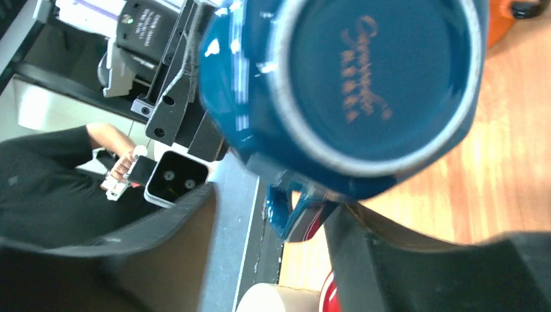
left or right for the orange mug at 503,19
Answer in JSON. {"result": "right"}
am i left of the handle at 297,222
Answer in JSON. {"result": true}
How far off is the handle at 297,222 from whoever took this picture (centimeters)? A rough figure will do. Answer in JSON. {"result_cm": 11}
